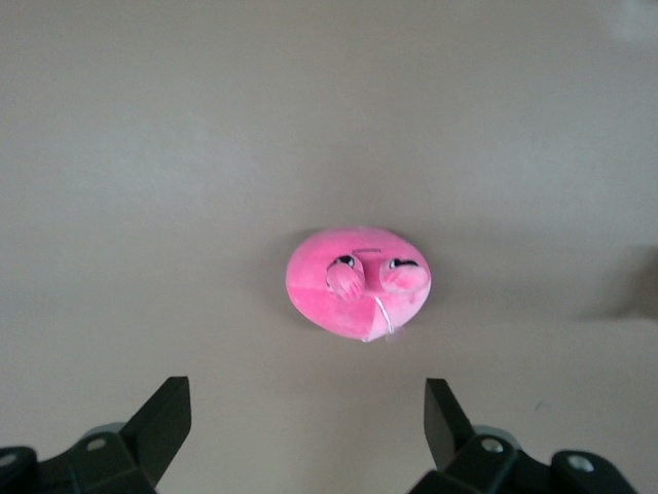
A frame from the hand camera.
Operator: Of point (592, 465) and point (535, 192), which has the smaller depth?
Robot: point (592, 465)
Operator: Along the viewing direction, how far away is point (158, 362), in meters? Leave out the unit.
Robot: 0.619
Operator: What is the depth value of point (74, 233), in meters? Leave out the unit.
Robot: 0.586
